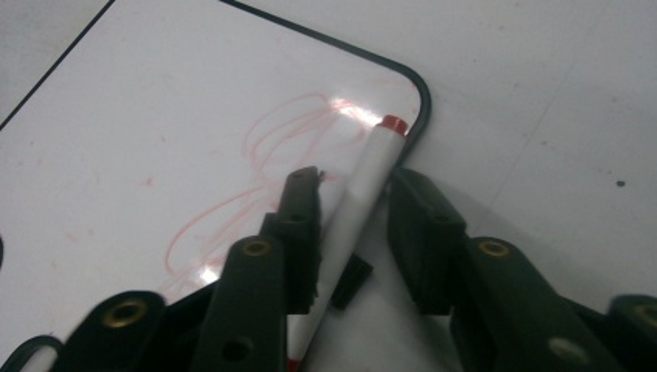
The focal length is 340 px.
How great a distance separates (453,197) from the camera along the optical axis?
108mm

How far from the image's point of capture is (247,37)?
0.156 meters

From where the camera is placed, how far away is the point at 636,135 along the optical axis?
0.099m

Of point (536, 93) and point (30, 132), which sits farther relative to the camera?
point (30, 132)

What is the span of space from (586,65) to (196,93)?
0.152m

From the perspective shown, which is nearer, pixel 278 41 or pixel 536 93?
pixel 536 93

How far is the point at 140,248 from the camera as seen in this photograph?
0.133 metres

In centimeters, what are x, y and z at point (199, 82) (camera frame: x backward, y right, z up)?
(-15.5, -6.0, 4.8)

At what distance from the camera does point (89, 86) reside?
18.1 centimetres

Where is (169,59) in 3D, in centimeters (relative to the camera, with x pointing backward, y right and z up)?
(-16.7, -7.9, 6.3)

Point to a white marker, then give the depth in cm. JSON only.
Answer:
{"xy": [364, 192], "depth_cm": 9.3}

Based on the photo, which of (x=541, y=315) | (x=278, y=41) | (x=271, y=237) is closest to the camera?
(x=541, y=315)

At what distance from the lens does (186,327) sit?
65 mm

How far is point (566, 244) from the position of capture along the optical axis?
95mm

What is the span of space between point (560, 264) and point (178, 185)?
136 millimetres

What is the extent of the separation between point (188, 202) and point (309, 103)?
6.2cm

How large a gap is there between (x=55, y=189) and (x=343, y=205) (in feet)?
0.490

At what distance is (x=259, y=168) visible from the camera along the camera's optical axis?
0.129 m
